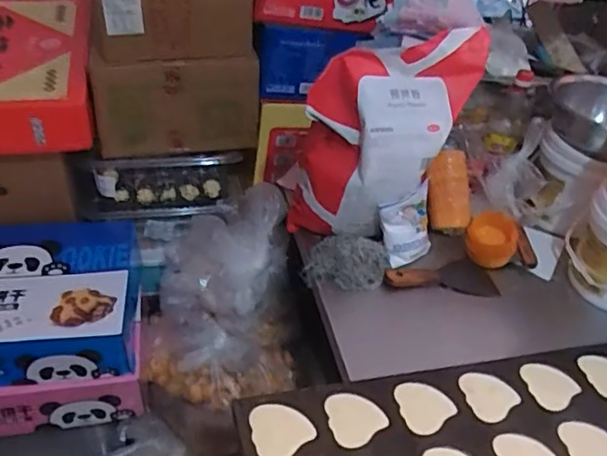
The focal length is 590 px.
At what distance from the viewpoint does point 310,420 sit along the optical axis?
0.753m

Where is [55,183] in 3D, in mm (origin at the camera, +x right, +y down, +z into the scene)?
(-457, -81, 1082)

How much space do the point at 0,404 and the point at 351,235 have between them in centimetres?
67.2

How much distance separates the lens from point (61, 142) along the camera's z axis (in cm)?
100.6

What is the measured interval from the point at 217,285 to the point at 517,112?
739 mm

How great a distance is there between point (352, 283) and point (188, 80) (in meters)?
0.458

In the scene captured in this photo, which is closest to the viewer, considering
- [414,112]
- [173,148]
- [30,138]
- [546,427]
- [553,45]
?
[546,427]

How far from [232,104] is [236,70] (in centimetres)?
5.8

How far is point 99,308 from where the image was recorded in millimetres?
990

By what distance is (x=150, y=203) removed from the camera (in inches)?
47.53

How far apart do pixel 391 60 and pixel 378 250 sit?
0.318m

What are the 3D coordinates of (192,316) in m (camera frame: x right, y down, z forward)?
(-0.222, 0.176, 1.179)

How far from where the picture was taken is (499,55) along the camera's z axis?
48.23 inches

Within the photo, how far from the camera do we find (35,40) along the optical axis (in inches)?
43.30

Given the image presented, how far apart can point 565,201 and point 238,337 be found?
67.8cm

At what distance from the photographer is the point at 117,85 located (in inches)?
40.32

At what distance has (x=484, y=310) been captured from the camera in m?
0.989

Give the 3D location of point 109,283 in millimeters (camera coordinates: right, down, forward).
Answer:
(-337, 97, 1024)

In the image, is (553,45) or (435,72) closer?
(435,72)

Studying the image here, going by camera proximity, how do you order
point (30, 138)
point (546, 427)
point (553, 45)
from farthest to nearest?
point (553, 45) → point (30, 138) → point (546, 427)

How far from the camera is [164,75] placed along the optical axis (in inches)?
40.24

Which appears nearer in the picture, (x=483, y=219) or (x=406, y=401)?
(x=406, y=401)
